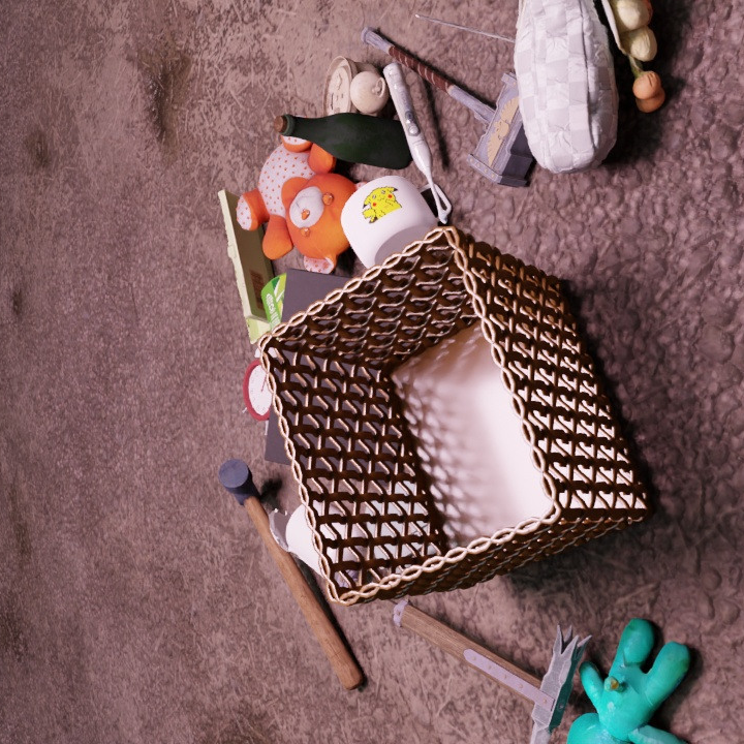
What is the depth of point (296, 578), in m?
1.20
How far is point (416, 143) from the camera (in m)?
1.01
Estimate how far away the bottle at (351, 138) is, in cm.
103.9
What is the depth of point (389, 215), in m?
1.01
